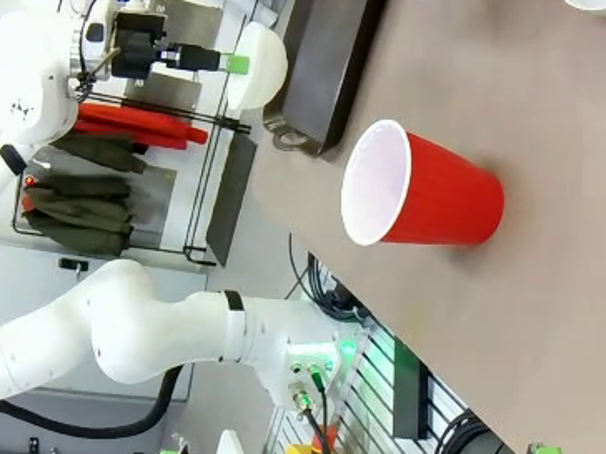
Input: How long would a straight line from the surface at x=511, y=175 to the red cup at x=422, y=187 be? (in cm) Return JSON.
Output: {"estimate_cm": 9.7}
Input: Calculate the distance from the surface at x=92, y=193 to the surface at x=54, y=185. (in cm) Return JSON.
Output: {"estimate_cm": 26.8}
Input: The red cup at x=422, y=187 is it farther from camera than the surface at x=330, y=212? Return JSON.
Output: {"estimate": false}
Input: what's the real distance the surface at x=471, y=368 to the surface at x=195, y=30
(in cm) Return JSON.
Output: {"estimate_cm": 351.7}
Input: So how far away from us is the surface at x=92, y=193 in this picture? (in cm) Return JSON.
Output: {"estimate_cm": 381.1}
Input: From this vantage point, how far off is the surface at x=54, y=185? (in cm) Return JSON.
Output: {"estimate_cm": 375.4}
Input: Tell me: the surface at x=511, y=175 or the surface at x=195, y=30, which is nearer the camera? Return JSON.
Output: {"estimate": "surface at x=511, y=175"}
